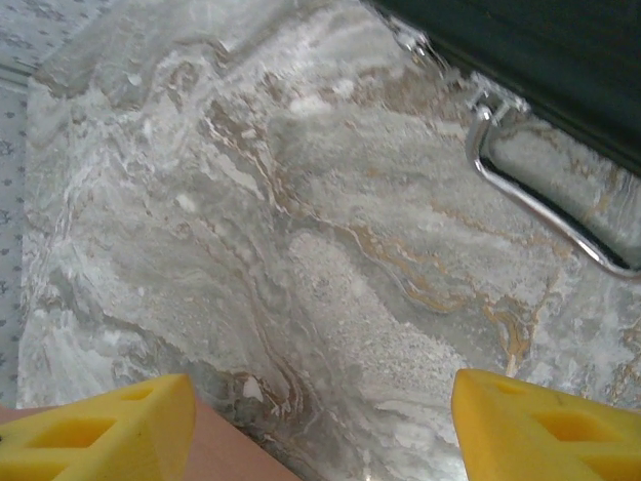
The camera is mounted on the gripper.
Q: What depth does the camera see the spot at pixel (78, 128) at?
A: 52.4 centimeters
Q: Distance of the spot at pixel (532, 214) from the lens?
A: 19.8 centimeters
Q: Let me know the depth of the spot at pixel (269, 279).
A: 30.7 centimeters
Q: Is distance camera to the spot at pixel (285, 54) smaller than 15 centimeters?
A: no
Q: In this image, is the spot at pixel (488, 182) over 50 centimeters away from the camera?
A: no
